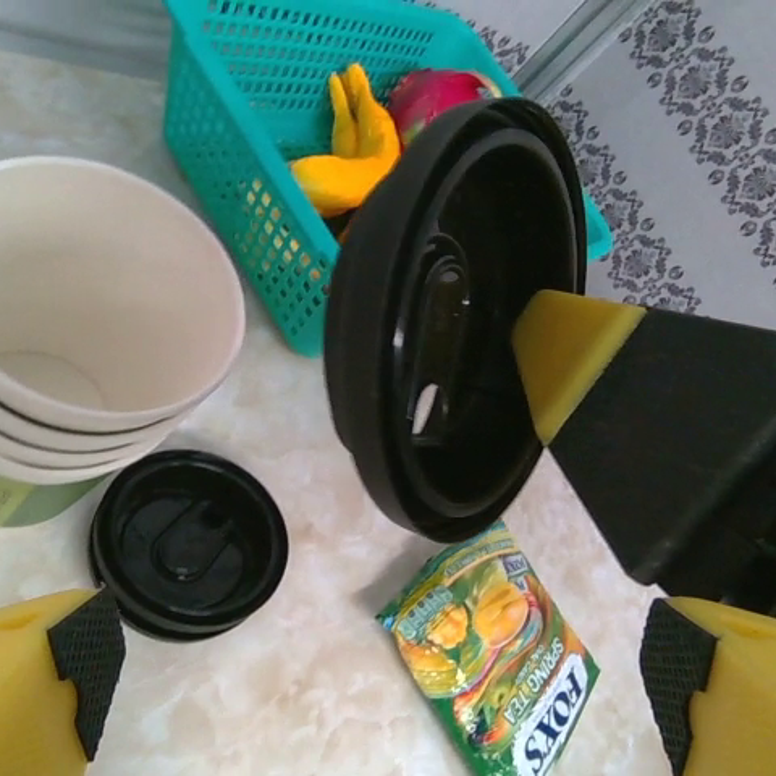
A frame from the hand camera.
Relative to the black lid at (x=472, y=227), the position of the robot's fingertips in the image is lower.
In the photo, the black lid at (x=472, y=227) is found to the right of the gripper.
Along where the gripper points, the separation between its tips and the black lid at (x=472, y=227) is 9 centimeters.
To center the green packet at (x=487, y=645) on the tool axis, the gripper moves 6 centimeters right and 23 centimeters down.
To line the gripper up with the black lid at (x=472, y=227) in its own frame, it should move 2 centimeters right and 4 centimeters up.
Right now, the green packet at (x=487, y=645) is 31 centimeters from the gripper tips.
